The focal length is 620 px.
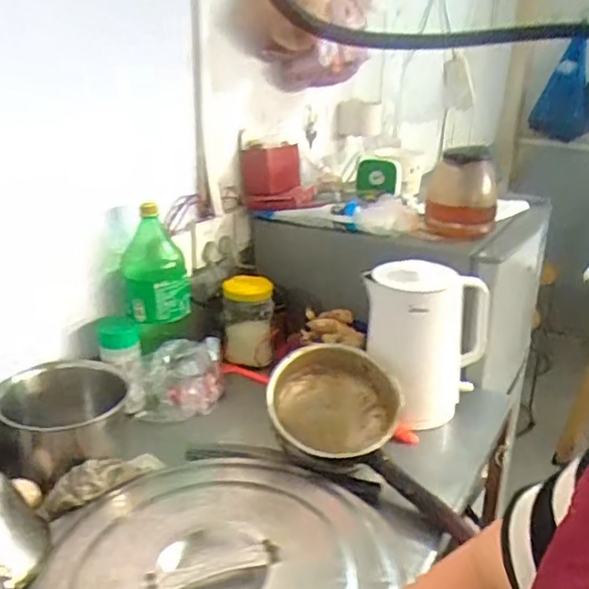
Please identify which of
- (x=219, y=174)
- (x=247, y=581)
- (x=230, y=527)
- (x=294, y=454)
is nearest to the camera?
(x=247, y=581)

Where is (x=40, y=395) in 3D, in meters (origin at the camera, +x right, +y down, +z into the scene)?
(-0.379, 0.151, 0.929)

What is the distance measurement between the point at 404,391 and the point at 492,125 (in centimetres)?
205.9

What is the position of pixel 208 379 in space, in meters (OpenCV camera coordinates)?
(-0.148, 0.146, 1.067)

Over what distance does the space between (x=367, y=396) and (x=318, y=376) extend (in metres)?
0.084

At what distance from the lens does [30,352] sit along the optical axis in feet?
4.669

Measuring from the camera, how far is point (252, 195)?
1.227 meters

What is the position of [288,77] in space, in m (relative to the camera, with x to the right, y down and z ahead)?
(-0.012, -0.435, 1.250)

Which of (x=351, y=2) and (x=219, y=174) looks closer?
(x=351, y=2)

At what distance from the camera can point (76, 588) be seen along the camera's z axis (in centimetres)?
64.6

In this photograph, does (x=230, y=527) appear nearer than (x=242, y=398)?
Yes

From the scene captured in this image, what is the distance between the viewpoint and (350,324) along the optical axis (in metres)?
1.147

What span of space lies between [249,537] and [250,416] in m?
0.379

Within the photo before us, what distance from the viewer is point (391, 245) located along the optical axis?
1.173 m

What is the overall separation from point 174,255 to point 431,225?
0.471 m

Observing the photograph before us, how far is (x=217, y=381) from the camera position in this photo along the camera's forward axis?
107.9cm

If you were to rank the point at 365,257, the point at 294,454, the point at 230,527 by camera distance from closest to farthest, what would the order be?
1. the point at 230,527
2. the point at 294,454
3. the point at 365,257

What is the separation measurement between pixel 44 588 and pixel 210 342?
408 millimetres

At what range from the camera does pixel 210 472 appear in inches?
32.66

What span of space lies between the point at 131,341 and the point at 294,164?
0.568 m

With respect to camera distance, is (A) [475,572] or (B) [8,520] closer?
(A) [475,572]

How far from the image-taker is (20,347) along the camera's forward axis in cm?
140.1

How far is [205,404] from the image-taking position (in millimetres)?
1043
